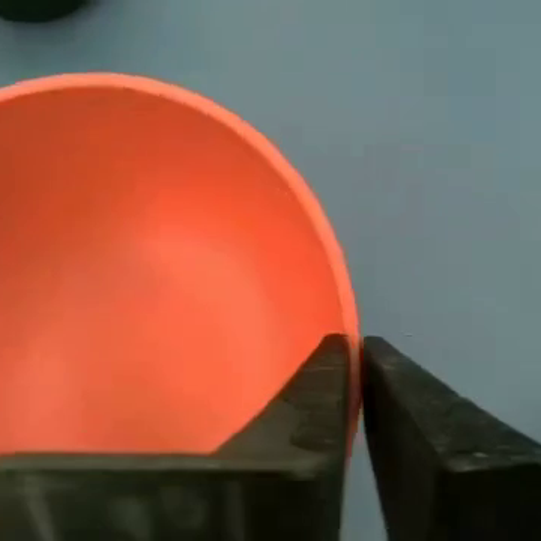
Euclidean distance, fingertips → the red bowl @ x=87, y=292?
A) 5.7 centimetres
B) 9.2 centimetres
B) 9.2 centimetres
